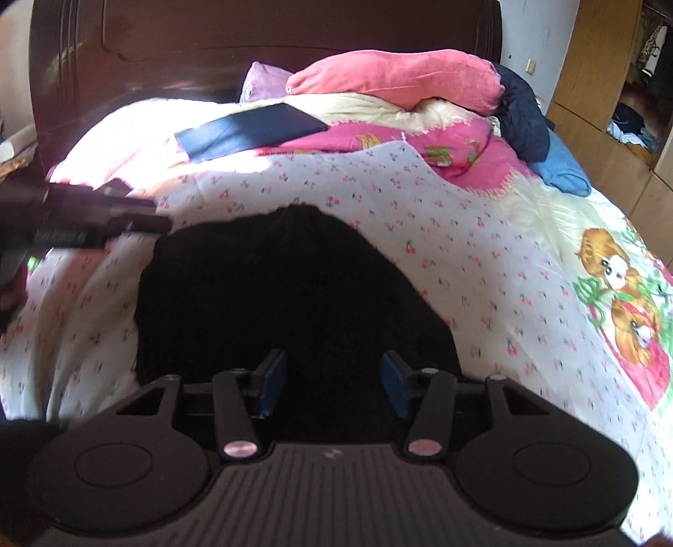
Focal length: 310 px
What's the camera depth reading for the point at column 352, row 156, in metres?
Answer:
~0.482m.
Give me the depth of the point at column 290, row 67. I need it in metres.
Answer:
~0.659m.
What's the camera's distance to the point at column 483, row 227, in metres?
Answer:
~0.409m.
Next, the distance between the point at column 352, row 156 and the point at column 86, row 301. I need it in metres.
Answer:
~0.431m.
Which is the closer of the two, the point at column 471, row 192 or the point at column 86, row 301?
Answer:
The point at column 86, row 301.
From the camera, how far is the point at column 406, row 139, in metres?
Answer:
~0.532m.
